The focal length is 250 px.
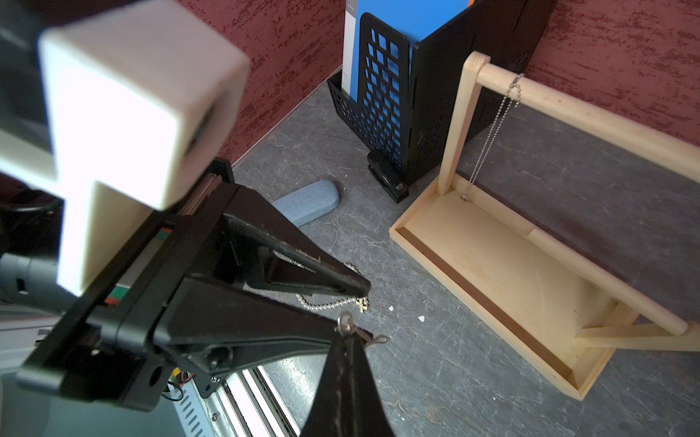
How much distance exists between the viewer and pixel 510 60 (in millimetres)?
366

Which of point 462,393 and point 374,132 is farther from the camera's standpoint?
point 374,132

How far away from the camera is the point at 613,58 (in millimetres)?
390

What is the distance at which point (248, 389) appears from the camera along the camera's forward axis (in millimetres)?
402

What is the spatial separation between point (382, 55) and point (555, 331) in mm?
418

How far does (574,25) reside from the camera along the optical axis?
39.8 centimetres

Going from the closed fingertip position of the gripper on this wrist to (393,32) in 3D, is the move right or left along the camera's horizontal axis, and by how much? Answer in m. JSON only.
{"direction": "right", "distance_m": 0.048}

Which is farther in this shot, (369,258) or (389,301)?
(369,258)

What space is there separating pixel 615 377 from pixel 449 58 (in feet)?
1.408

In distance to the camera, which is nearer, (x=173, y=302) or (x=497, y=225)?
(x=173, y=302)

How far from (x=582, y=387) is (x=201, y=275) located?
425 mm

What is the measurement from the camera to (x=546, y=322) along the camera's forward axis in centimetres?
35.0

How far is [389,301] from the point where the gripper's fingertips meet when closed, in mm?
331

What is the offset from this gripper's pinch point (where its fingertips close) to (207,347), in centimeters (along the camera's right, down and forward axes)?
(-5.5, -0.2, 0.1)

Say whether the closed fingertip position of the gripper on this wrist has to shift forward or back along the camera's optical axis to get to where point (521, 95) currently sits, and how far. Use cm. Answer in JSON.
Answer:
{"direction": "forward", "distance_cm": 12.6}

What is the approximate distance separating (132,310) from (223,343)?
3.0cm

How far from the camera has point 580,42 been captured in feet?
1.331

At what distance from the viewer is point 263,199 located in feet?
0.401

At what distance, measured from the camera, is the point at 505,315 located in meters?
0.364

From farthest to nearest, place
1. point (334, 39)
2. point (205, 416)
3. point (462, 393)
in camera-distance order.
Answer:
point (334, 39) → point (205, 416) → point (462, 393)

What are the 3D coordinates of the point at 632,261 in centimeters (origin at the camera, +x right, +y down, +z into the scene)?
(41.9, 6.6, 35.8)

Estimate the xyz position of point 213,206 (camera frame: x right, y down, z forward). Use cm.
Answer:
(-6.0, -0.3, 11.1)

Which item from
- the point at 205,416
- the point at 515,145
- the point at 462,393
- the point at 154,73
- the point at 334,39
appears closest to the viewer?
the point at 154,73

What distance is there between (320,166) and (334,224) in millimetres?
137

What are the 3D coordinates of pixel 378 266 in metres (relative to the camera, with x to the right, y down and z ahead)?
(0.058, 0.087, 0.432)

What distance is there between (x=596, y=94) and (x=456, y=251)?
371 mm

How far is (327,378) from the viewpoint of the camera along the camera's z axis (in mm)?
74
